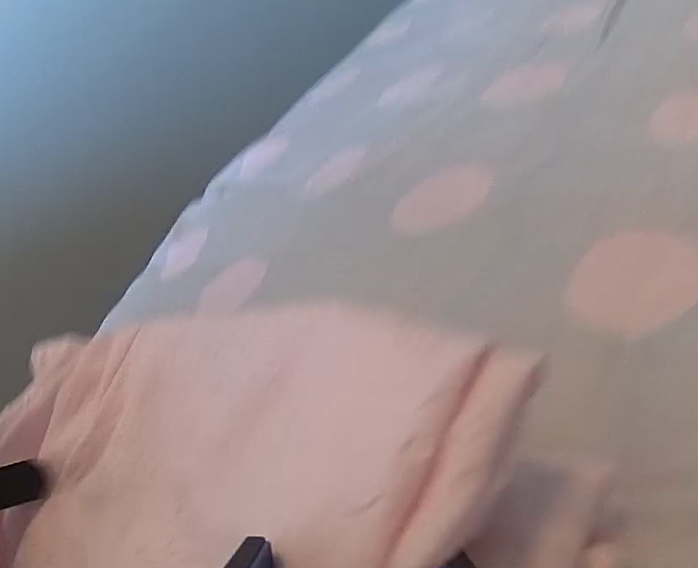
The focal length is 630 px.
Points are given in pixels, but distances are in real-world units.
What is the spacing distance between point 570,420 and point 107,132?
4.741ft

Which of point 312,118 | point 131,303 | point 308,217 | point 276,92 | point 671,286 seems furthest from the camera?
point 276,92

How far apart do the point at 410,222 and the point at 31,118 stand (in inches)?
48.33

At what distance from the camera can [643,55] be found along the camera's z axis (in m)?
0.461

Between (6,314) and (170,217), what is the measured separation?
0.479 metres

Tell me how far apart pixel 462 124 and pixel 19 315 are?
118.0 cm

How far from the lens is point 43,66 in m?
1.336

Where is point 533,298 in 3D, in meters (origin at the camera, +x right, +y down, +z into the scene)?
(0.097, 0.006, 0.328)

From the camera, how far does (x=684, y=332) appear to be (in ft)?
0.854

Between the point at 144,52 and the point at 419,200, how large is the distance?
130.4 cm

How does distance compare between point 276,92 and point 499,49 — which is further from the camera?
point 276,92

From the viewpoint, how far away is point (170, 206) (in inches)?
62.41

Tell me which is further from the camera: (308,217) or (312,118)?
(312,118)

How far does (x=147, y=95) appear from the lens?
4.992 ft

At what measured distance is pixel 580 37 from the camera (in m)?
0.538

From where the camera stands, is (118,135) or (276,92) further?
(276,92)

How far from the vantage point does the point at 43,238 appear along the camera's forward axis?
1.367m

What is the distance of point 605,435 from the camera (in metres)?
0.246

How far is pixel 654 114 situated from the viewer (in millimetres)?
392

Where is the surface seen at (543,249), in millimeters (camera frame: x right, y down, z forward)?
(110, -22, 354)

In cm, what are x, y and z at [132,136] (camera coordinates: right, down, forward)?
(-53.0, -38.0, 150.5)

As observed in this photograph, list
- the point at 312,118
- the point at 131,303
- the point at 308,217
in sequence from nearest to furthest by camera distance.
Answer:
the point at 308,217 → the point at 131,303 → the point at 312,118

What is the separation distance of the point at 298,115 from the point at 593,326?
0.579 metres
